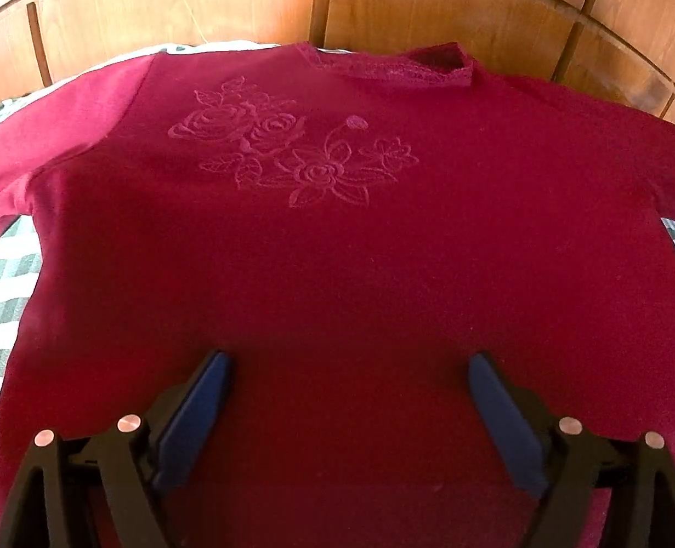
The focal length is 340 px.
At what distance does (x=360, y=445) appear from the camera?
0.271 ft

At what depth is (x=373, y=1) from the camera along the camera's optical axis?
284 millimetres

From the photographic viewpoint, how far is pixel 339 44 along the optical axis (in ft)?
1.066

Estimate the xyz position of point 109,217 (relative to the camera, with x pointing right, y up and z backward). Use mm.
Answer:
(-95, 23, -116)

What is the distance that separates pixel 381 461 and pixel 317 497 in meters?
0.020

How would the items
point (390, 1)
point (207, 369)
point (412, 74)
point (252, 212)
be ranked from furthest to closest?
point (390, 1), point (412, 74), point (252, 212), point (207, 369)

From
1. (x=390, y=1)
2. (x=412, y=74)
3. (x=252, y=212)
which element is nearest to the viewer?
(x=252, y=212)

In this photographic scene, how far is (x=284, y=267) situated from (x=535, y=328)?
94 millimetres

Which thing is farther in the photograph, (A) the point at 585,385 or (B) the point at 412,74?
(B) the point at 412,74

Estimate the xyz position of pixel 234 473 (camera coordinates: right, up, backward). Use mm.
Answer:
(-27, -53, -75)

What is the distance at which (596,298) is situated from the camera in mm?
115

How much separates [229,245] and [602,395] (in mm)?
149

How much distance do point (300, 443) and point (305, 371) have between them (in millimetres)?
22

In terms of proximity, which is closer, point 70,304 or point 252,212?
point 70,304

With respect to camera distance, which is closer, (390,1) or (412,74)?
(412,74)

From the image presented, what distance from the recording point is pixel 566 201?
14.8cm

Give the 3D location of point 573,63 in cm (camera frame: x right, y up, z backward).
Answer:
(36.0, 32.4, -34.4)

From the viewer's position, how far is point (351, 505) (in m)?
0.071

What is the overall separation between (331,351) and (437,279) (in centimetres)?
4.6

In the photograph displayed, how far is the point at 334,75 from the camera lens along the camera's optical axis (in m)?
0.203

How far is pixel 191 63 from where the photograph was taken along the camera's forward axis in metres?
0.202

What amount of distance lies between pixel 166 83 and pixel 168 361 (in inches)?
7.64

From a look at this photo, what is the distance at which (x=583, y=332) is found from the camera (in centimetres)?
10.6
